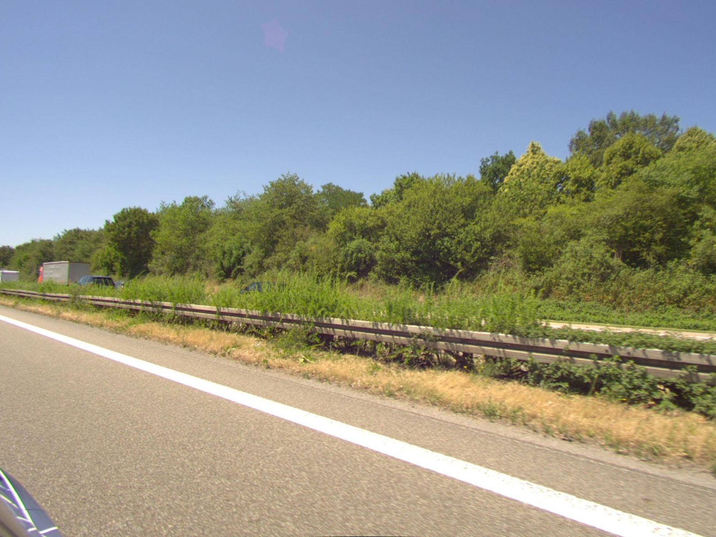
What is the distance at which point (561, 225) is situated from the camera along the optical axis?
2920 centimetres

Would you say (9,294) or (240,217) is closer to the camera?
(9,294)

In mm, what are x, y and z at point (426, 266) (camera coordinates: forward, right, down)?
(33434, 5131, -144)

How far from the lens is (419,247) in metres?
32.7

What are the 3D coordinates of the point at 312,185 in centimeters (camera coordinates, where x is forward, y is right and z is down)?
(5510, -566, -997)

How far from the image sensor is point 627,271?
24439mm

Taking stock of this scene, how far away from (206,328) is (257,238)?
42302mm

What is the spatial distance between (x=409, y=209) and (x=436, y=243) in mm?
4052

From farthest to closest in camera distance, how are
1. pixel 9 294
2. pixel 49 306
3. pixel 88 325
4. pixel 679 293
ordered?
pixel 9 294, pixel 679 293, pixel 49 306, pixel 88 325

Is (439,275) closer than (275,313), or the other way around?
(275,313)

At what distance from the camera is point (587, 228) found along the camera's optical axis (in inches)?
1062

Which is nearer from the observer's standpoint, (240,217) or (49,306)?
(49,306)

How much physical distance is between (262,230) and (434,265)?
24895mm

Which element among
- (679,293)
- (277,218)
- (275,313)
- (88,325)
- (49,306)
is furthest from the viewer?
(277,218)

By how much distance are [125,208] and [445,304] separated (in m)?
77.4

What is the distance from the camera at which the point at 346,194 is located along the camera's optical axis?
200 feet

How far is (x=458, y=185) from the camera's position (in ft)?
113

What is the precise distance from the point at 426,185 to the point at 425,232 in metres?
4.78

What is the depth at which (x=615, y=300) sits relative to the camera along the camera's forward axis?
24.3 metres

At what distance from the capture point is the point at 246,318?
9.33m

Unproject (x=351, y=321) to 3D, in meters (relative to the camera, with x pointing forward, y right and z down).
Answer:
(7.70, -0.10, 0.89)

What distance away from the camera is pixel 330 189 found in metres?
62.4

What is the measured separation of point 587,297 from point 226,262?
39334 millimetres
